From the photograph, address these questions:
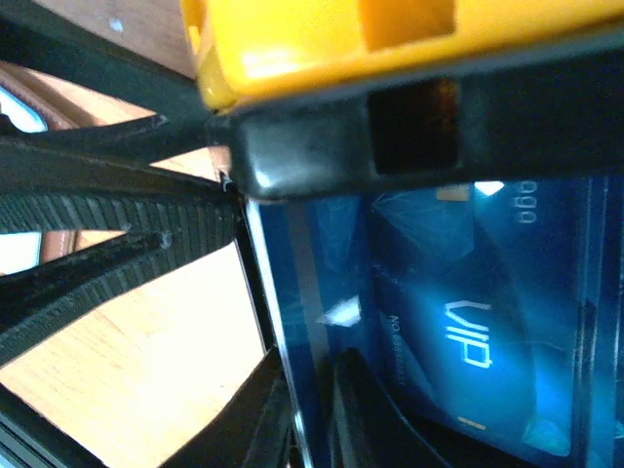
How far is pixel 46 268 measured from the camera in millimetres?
81

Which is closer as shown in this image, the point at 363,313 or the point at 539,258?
the point at 539,258

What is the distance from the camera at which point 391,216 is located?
0.098 m

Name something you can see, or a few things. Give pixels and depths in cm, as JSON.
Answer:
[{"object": "blue credit card", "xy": [439, 332], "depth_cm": 10.4}]

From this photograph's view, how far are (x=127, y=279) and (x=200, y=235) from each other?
0.73 inches

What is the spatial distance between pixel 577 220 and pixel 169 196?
0.079 metres

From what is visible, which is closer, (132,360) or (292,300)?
(292,300)

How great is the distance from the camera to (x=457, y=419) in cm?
11.3

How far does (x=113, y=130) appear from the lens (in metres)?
0.106

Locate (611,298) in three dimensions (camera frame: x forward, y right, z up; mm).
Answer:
(77, 61, -14)

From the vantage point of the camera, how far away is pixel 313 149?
1.32 inches

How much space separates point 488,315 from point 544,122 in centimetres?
7.2

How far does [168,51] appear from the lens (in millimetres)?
127

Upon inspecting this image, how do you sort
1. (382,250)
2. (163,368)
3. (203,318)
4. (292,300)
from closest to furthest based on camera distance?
(292,300)
(382,250)
(203,318)
(163,368)

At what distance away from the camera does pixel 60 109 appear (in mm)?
154

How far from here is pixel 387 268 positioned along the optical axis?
4.13 inches

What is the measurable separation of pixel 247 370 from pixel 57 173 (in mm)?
126

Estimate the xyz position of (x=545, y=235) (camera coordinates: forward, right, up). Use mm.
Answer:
(79, 49, -1)
